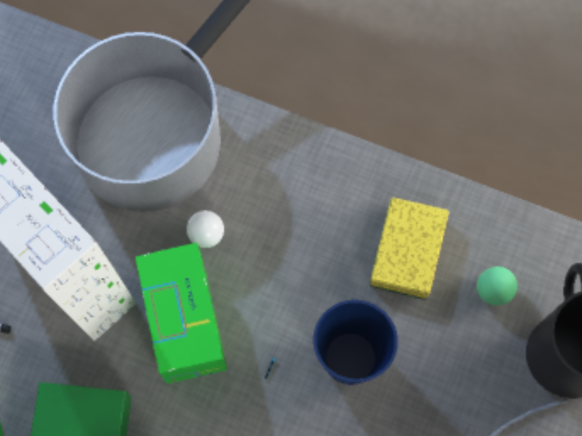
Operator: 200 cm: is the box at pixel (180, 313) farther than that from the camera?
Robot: No.
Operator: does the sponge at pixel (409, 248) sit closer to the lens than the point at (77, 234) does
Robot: No.
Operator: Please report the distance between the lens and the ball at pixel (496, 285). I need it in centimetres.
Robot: 100.9
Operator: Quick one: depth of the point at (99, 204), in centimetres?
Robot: 108.1
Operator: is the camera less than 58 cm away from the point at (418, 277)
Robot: No.
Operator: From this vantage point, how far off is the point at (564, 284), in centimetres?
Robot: 101.8
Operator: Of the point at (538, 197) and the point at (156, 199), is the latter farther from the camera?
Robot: No.
